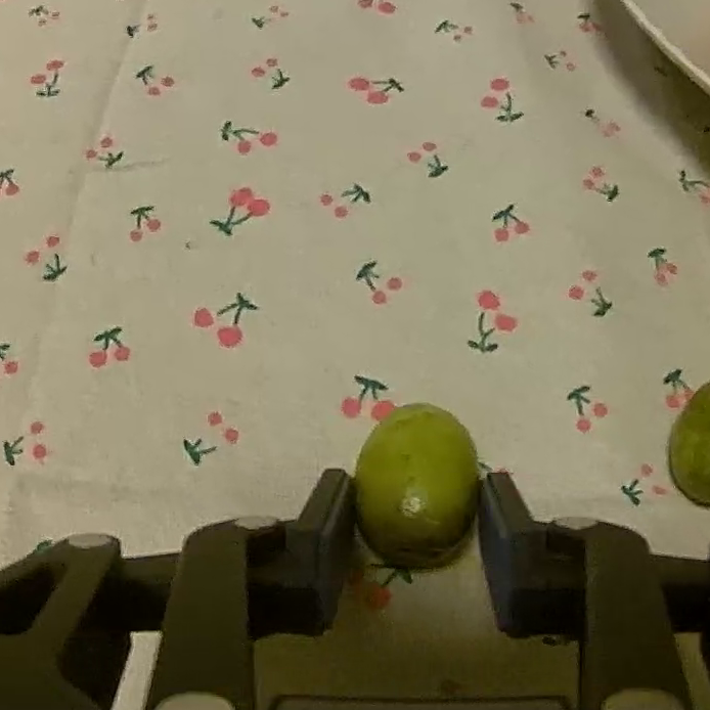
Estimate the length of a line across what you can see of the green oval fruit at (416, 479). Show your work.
Actual size ≈ 3.4 cm
Edge pixels: (404, 567), (427, 404)
Apparent size = √((427 − 404)² + (567 − 404)²) = 165 px
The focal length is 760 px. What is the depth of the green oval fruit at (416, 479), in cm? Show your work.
Depth = focal length × actual size / apparent size = 760 × 3.4 / 165 = 15.7 cm
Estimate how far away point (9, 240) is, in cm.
19.4
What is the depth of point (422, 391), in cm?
19.3
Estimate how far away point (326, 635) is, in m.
0.158
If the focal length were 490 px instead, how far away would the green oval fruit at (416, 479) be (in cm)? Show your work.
Depth = focal length × actual size / apparent size = 490 × 3.4 / 165 = 10.1 cm
